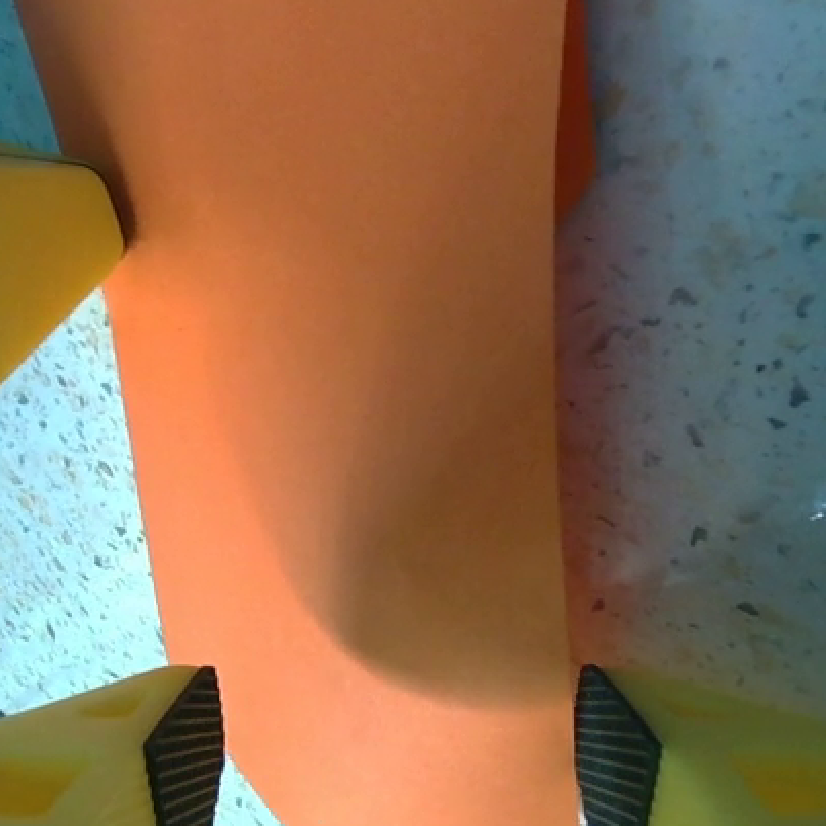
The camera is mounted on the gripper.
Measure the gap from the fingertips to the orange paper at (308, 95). Close to 0.072 m.
